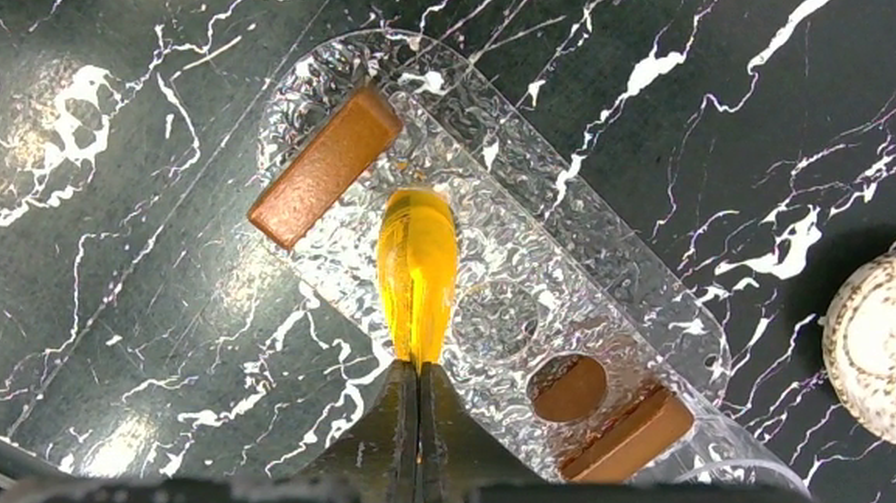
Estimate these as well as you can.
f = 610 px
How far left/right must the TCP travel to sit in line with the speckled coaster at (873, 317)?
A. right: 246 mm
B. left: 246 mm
A

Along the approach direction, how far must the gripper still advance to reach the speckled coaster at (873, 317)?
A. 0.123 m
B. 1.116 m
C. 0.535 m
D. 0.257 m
A

